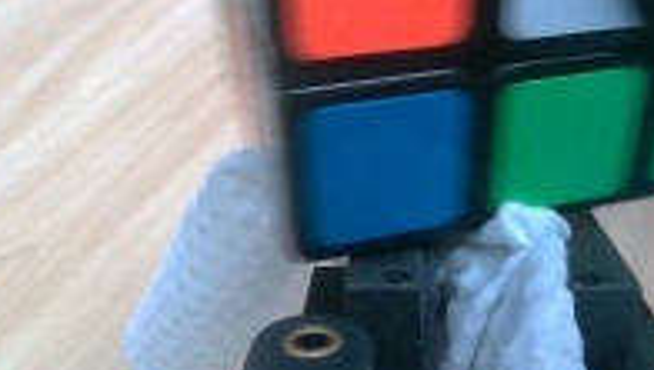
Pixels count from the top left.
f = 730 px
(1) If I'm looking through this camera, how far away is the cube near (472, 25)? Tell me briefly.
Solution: The cube near (472, 25) sits about 2.4 inches away.
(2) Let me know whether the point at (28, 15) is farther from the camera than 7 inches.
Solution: yes
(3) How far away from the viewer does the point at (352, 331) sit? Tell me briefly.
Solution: 2.9 inches or so.
